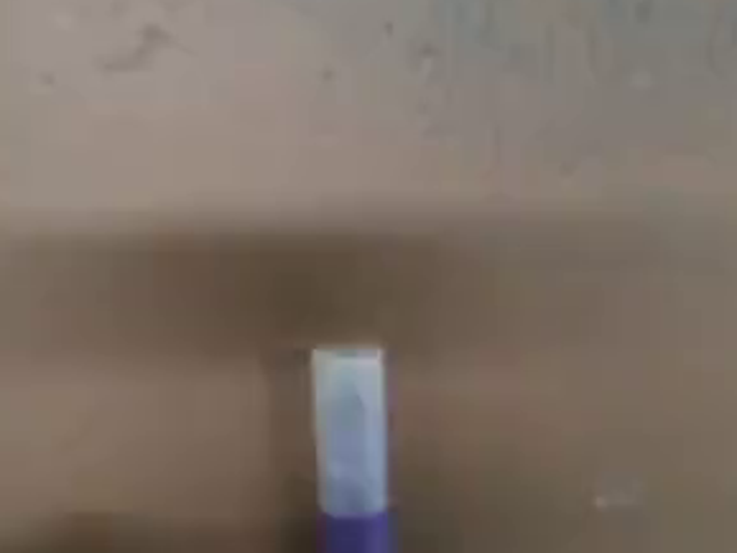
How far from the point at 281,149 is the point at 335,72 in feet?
0.064

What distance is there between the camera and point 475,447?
226 millimetres

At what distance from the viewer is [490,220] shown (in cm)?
21.9

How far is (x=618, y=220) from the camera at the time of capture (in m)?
0.223

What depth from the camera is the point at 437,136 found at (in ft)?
0.708

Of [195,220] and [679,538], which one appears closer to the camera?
[195,220]

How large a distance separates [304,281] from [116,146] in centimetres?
5.0

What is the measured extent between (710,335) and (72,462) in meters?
0.145

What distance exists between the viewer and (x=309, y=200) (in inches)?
8.42

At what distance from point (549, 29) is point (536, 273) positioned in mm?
52

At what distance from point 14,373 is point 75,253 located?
3.0 centimetres

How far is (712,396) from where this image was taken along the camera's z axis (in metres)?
0.231

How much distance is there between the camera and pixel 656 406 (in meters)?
0.230

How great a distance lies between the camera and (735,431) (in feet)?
0.764

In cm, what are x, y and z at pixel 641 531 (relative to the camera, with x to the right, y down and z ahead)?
(6.2, 5.9, 23.3)

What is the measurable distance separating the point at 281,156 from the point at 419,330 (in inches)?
1.91

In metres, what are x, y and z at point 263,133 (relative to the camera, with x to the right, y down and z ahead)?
(-0.023, -0.030, 0.211)

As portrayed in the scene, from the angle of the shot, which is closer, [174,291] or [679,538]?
[174,291]

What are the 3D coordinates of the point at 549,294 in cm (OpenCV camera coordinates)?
(3.9, 0.4, 22.3)

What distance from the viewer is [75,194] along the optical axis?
0.207 m
